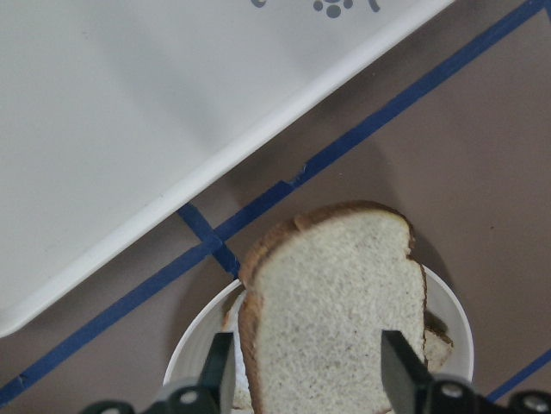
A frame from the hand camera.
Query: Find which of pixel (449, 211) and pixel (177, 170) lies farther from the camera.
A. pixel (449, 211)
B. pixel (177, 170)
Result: A. pixel (449, 211)
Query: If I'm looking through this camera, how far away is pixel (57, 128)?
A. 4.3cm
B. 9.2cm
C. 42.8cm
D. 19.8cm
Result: D. 19.8cm
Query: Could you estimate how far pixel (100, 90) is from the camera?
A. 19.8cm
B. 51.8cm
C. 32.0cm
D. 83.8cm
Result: A. 19.8cm
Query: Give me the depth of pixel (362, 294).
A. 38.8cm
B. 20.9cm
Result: B. 20.9cm
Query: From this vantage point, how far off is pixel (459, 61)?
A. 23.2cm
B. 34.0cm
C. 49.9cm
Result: A. 23.2cm
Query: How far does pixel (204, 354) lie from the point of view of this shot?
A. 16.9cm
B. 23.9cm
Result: B. 23.9cm
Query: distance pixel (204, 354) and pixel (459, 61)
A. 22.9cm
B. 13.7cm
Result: A. 22.9cm
